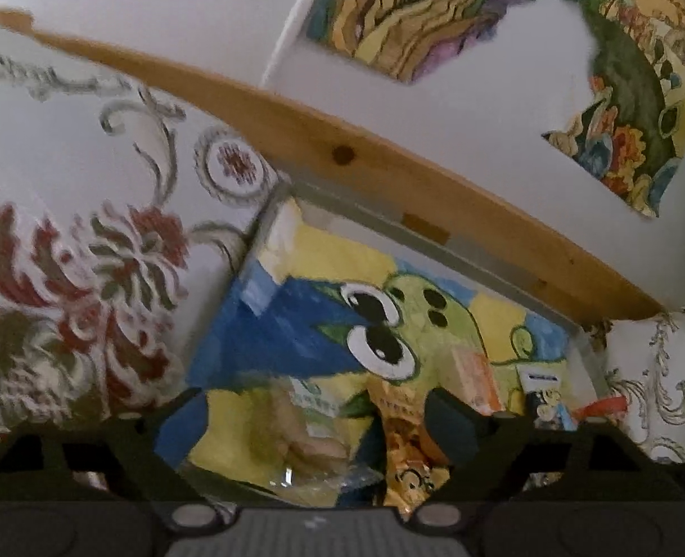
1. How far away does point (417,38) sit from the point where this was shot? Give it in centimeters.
Close to 38.6cm.
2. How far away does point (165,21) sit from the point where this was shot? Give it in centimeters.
Close to 35.3cm.
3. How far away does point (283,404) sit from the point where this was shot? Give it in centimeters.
Close to 19.4cm.
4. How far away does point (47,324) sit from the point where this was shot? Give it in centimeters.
Close to 16.1cm.
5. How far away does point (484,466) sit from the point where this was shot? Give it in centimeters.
Close to 7.4cm.
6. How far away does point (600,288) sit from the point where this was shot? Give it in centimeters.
Close to 45.4cm.
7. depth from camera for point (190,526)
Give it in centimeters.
Its depth is about 5.3cm.
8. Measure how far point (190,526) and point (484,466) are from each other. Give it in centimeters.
Close to 5.6cm.
